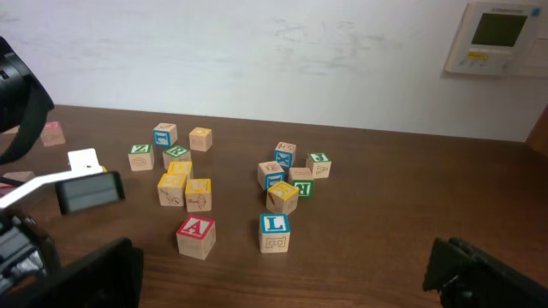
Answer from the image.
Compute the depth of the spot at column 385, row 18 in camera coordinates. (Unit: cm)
about 53.1cm
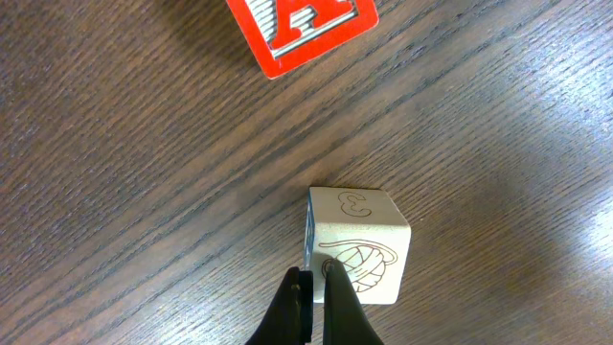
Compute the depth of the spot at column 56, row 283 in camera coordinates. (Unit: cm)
about 13.2cm
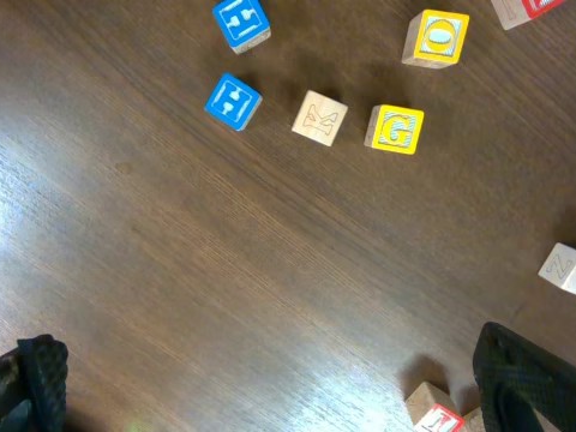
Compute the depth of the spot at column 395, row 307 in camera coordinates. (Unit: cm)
about 34.4cm
